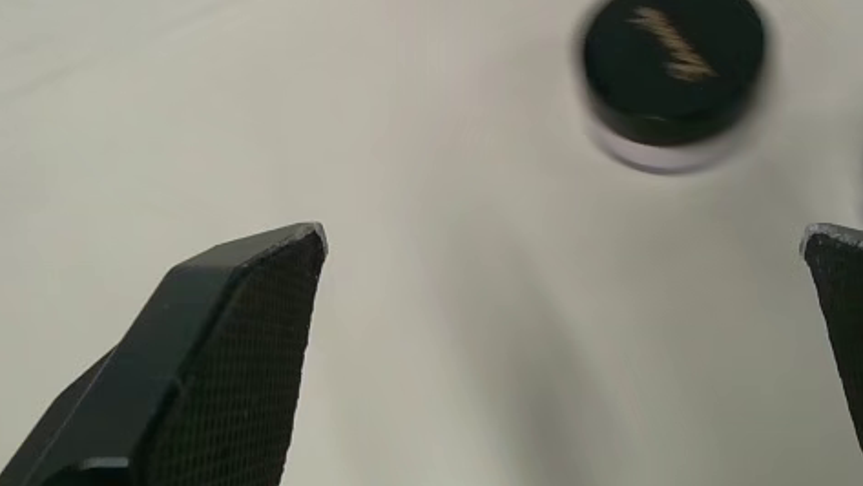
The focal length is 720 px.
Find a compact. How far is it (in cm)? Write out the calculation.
Position in the image: (674, 48)
Edge pixels: (582, 73), (761, 73)
Span in the image = 761 - 582 = 179 px
Real span ≈ 4.5 cm
Depth = focal length · real span / span in the image = 720 · 4.5 / 179 = 18.1 cm
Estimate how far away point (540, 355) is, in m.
0.17
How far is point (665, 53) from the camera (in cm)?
18.9
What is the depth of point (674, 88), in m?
0.18
